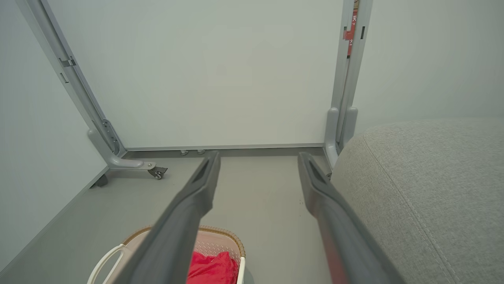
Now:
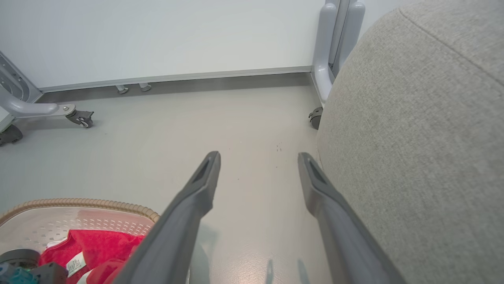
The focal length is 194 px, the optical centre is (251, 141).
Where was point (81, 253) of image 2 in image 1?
hidden
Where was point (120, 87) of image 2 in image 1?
[183, 151]
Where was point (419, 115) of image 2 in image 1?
[364, 186]
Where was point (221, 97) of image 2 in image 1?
[257, 162]
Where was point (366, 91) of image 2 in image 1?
[347, 172]
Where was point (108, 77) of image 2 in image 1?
[179, 144]
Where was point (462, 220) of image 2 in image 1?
[375, 224]
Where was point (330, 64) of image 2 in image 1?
[337, 142]
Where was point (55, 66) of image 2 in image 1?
[144, 134]
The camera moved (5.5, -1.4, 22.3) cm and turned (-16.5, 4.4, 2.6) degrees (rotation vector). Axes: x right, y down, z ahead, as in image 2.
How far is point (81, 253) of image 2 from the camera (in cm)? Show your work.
Match in image 1: hidden, so can't triangulate
Depth ≈ 30.4 cm
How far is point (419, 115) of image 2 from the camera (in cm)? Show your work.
Match in image 1: (364, 186)
Lens distortion: small
Corrected for the turn = (364, 186) rotated by (16.5, -4.4, -2.6) degrees = (343, 124)
Disparity in x = 343 − 419 = -76 px
Pixels from centre = 343 − 251 = 92 px
Depth = (focal length × move right − pixels from centre × move ahead) ÷ disparity = (194 × 5.5 − 92 × 22.3) ÷ (-76) = (1067 − 2051.6) ÷ (-76) = -984.6 ÷ (-76) = 13.0 cm
